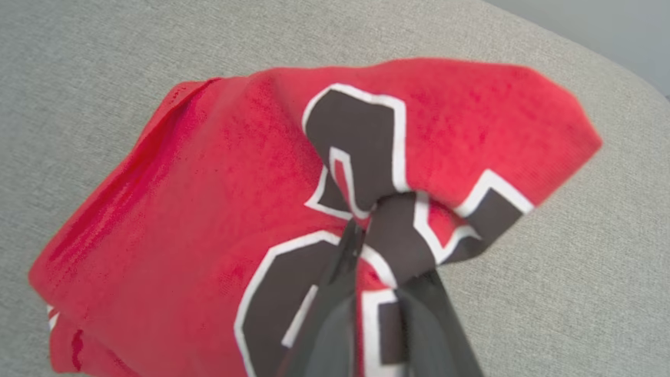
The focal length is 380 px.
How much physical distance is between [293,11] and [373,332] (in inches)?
10.79

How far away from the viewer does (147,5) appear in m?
0.269

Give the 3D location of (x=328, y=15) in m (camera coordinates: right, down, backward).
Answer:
(-0.005, -0.134, -0.294)

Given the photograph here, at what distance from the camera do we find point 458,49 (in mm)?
301

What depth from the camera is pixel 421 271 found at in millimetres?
77

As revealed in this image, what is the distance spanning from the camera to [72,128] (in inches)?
9.08

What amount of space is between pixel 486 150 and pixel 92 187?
0.223 meters

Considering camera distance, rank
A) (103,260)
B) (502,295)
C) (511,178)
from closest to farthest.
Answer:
(511,178), (103,260), (502,295)

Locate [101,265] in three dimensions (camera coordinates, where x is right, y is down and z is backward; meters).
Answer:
(-0.100, 0.033, -0.169)

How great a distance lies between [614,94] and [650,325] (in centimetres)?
20.3

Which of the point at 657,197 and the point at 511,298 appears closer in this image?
the point at 511,298

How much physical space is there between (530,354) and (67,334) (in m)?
0.252

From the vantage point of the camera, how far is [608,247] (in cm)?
26.1

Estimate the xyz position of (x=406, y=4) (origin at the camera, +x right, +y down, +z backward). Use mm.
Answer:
(62, -158, -320)

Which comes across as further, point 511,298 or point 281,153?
point 511,298

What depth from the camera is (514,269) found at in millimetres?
240

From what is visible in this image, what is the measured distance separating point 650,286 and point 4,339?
402mm

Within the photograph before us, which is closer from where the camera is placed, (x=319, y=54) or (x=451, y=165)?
(x=451, y=165)

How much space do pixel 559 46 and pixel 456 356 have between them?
1.228ft

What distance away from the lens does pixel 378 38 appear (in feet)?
0.958

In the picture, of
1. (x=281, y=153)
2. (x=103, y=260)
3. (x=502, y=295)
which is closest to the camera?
(x=281, y=153)

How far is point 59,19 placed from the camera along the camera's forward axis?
255 mm

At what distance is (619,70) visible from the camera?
1.131ft
